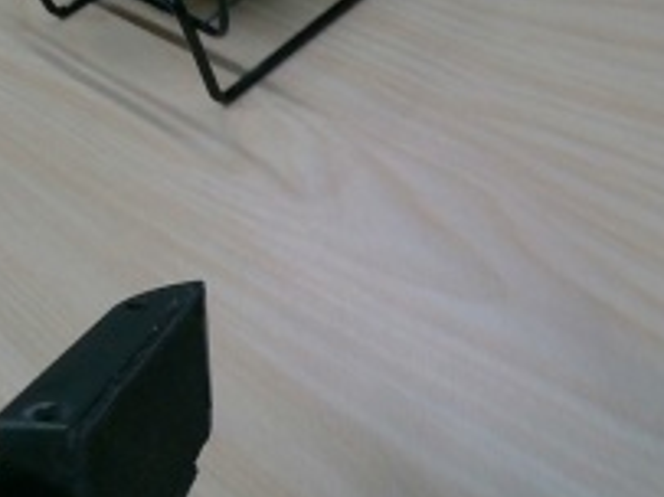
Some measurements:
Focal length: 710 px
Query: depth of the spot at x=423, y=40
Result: Roughly 260 mm.
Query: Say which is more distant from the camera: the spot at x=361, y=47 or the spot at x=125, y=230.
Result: The spot at x=361, y=47.
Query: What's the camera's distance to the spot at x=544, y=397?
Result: Roughly 168 mm.
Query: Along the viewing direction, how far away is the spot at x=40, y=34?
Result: Roughly 308 mm.
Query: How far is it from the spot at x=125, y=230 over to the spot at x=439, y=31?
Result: Roughly 132 mm.
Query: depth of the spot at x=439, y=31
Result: Roughly 262 mm.
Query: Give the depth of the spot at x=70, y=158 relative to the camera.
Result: Roughly 256 mm.
